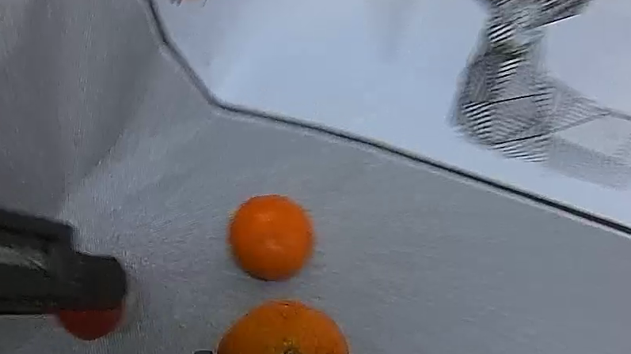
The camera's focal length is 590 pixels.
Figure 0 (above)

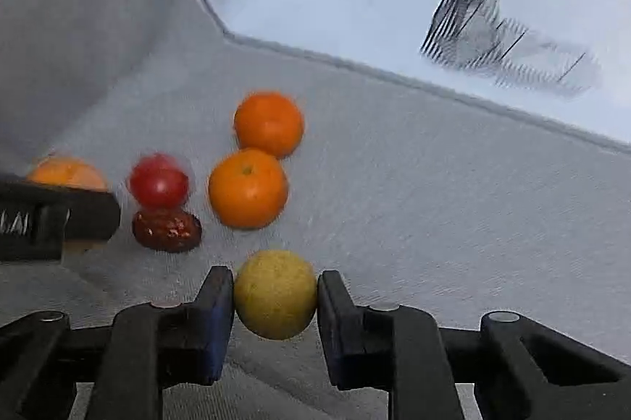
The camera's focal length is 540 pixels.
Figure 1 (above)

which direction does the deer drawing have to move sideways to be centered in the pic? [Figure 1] left
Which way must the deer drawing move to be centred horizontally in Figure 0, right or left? left
